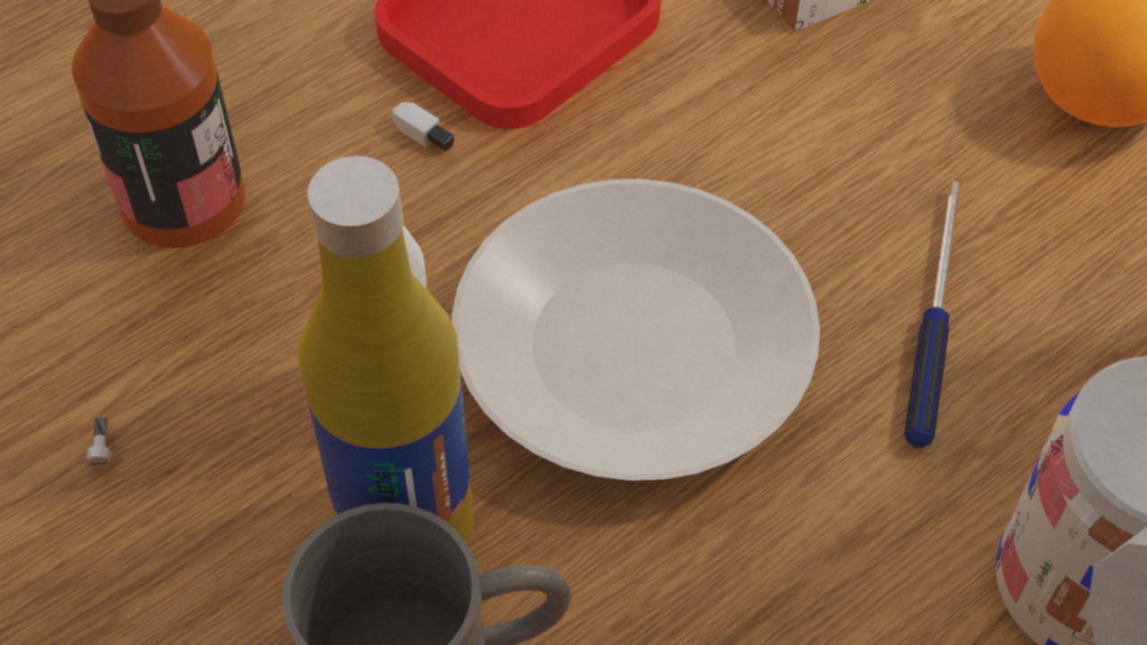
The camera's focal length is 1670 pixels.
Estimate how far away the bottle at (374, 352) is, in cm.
61.6
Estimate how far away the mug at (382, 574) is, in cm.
64.6
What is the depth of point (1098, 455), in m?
0.620
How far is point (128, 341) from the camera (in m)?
0.795
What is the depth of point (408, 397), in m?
0.609
